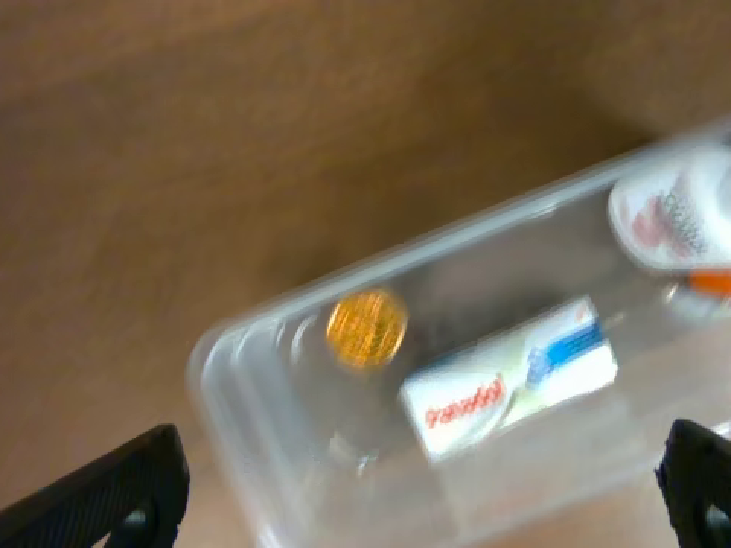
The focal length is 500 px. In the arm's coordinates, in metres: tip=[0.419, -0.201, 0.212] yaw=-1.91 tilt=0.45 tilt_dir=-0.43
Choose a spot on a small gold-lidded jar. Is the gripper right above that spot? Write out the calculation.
Small gold-lidded jar: pixel (369, 318)
Spot straight below the gripper: (413, 323)
Offset right in the picture ≈ -0.024 m
Offset up in the picture ≈ 0.008 m
Picture right, in the arm's axes = (cos(yaw), sin(yaw)) = (cos(-1.91), sin(-1.91)) = (-0.333, -0.943)
Picture up, in the arm's axes = (-sin(yaw), cos(yaw)) = (0.943, -0.333)
Move = offset right * picture right + offset up * picture up = -0.024 * (-0.333, -0.943) + 0.008 * (0.943, -0.333) = (0.016, 0.020) m
Target = tip + move = (0.419, -0.201) + (0.016, 0.020) = (0.435, -0.181) m
Length of the move = sqrt(0.016^2 + 0.020^2) = 0.026 m
Lined up (within 0.02 m)? 0.026 >= 0.02, so no
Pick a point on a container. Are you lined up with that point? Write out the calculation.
Container: pixel (338, 484)
Spot straight below the gripper: (413, 323)
Offset right in the picture ≈ -0.047 m
Offset up in the picture ≈ -0.105 m
Picture right, in the arm's axes = (cos(yaw), sin(yaw)) = (cos(-1.91), sin(-1.91)) = (-0.333, -0.943)
Picture up, in the arm's axes = (-sin(yaw), cos(yaw)) = (0.943, -0.333)
Move = offset right * picture right + offset up * picture up = -0.047 * (-0.333, -0.943) + (-0.105) * (0.943, -0.333) = (-0.083, 0.079) m
Target = tip + move = (0.419, -0.201) + (-0.083, 0.079) = (0.336, -0.122) m
Length of the move = sqrt((-0.083)^2 + 0.079^2) = 0.115 m
Lined up (within 0.02 m)? 0.115 >= 0.02, so no
